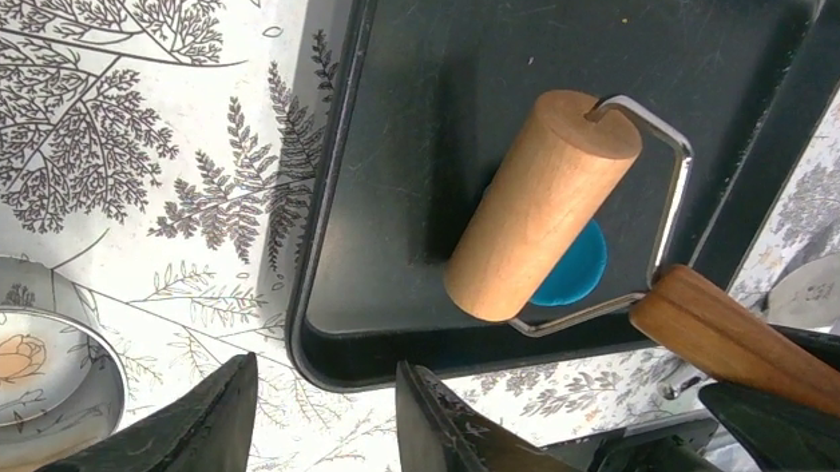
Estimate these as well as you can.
Which side of the rolling pin at (x=571, y=157) do I put my fingers on to slide it closer to the gripper, right or left, in the camera view?
=> right
If the camera pans left, does the rolling pin at (x=571, y=157) leave the frame later or earlier than whatever is at the centre right now?
=> earlier
